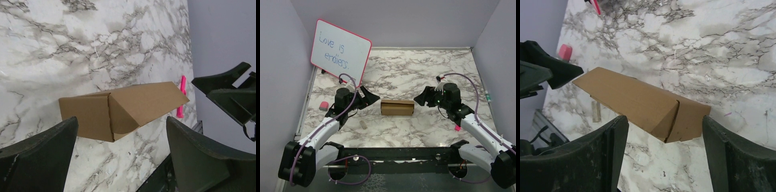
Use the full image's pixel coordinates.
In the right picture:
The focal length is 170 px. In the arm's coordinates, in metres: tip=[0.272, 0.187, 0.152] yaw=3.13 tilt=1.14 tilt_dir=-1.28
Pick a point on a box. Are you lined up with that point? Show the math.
Box: at (644, 104)
Where the gripper would land if lowered vertically: (717, 122)
Offset right in the picture ~ -0.050 m
Offset up in the picture ~ 0.019 m
Picture right, in the arm's axes = (cos(yaw), sin(yaw)) = (cos(3.13), sin(3.13)) = (-1.000, 0.012)
Picture up, in the arm's axes = (-sin(yaw), cos(yaw)) = (-0.012, -1.000)
Move = offset right * picture right + offset up * picture up = -0.050 * (-1.000, 0.012) + 0.019 * (-0.012, -1.000) = (0.050, -0.020) m
Goal = tip + move = (0.272, 0.187) + (0.050, -0.020) = (0.322, 0.167) m
Length of the move = sqrt(0.050**2 + (-0.020)**2) = 0.054 m
Lined up (within 0.02 m)? 0.054 >= 0.02, so no
